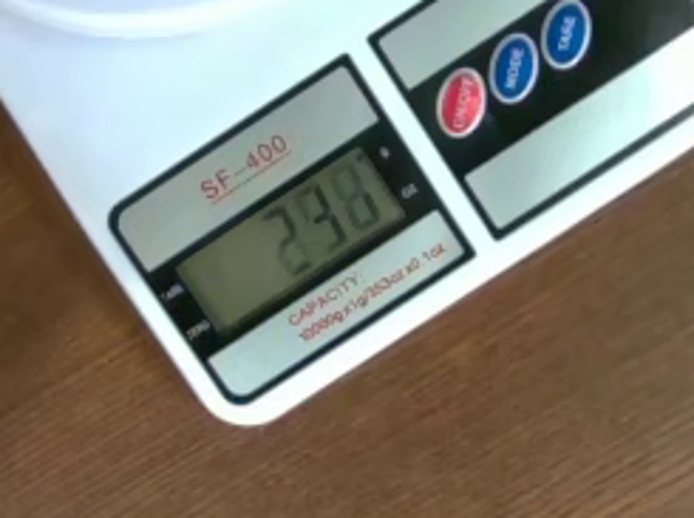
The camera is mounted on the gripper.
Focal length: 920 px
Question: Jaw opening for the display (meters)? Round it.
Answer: 0.02 m

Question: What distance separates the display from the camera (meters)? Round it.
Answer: 0.21 m

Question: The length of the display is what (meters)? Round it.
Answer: 0.05 m

